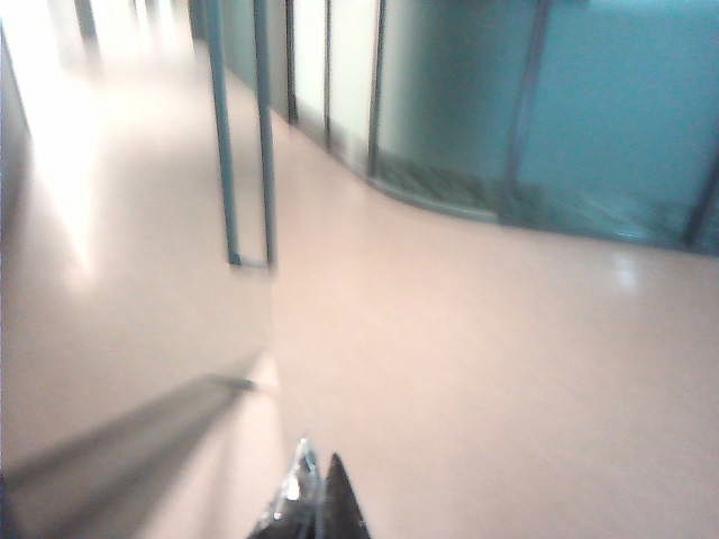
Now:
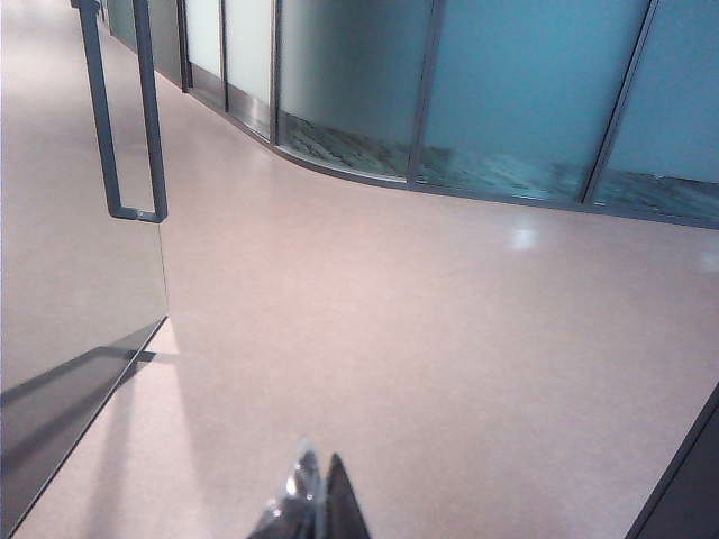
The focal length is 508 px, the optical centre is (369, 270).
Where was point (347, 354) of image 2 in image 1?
[428, 396]
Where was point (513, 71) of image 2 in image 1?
[614, 107]
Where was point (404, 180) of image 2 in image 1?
[494, 213]
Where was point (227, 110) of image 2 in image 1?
[327, 143]
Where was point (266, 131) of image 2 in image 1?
[363, 165]
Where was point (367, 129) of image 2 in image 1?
[459, 164]
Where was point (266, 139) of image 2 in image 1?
[363, 172]
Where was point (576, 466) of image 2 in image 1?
[657, 536]
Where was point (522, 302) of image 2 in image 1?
[613, 352]
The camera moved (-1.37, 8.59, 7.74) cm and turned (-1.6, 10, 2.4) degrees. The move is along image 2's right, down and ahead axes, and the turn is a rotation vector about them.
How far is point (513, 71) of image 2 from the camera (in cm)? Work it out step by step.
Match in image 1: (614, 107)
Lens distortion: small
Corrected for the turn = (614, 107) rotated by (1.6, -10, -2.4) degrees = (507, 94)
Parallax in y = 94 - 71 = 23 px
Pixels from centre = 94 - 270 = -176 px
Depth = (focal length · move down - pixels from centre · move ahead) / parallax = (508 · 8.59 - (-176) · 7.74) / 23 = (4363.72 - (-1362.24)) / 23 = 5725.96 / 23 = 249.0 cm
